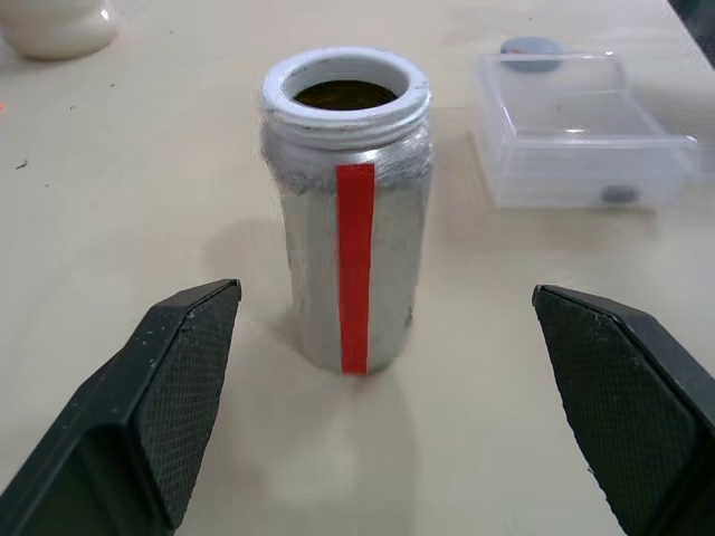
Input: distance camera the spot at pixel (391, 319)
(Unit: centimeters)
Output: 15.5cm.
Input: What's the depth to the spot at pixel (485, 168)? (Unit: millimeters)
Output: 264mm.
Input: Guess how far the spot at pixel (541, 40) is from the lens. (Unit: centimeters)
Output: 38.9cm.
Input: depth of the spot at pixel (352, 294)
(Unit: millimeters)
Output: 139mm.
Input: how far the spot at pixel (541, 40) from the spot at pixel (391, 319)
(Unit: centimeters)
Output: 35.6cm.
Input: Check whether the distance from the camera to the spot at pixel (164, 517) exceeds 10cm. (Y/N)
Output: N.
